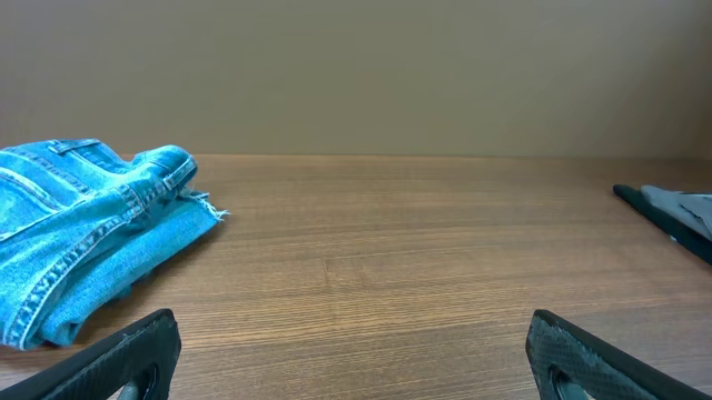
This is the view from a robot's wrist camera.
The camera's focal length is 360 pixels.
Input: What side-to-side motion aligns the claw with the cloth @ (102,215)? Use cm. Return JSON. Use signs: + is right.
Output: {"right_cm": -22.5}
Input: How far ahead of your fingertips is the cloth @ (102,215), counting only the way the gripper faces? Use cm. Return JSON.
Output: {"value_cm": 20.9}
